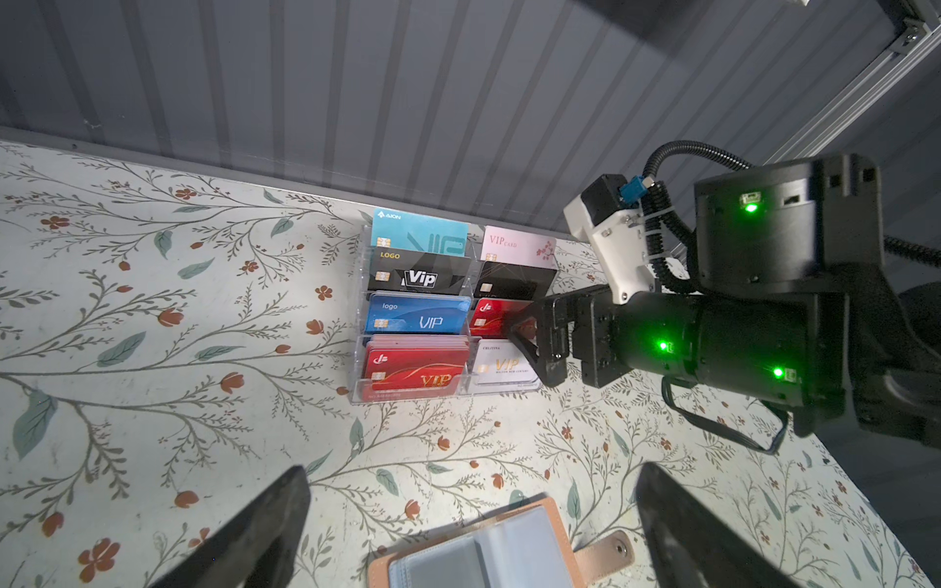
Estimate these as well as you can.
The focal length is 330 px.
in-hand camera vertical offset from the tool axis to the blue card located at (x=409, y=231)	Up by 0.5 cm.
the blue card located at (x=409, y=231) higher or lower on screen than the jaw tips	Higher.
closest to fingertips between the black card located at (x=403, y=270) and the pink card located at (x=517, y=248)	The black card.
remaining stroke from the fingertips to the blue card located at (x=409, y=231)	21.7 cm.
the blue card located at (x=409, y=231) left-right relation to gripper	Left.
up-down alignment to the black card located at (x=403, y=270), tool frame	Down by 2.1 cm.
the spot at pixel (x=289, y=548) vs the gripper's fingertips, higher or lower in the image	Lower.
